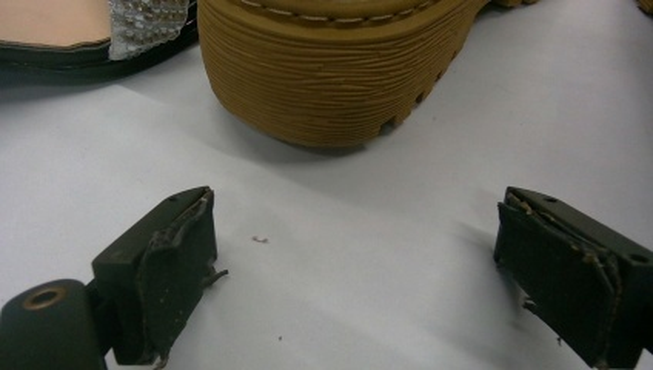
* **closest to lens, the point at [19, 173] or the point at [505, 216]:** the point at [505, 216]
* **the point at [644, 182] z distance from camera:** 12 cm
* **the point at [428, 127]/the point at [522, 207] farther from lens:** the point at [428, 127]
* **distance between the point at [522, 207] and the point at [428, 127]:** 6 cm
* **the point at [595, 211] observed depth:** 11 cm
* **depth of the point at [276, 84]:** 10 cm
* **Euclidean distance the point at [595, 211] to the point at [19, 173]:** 20 cm
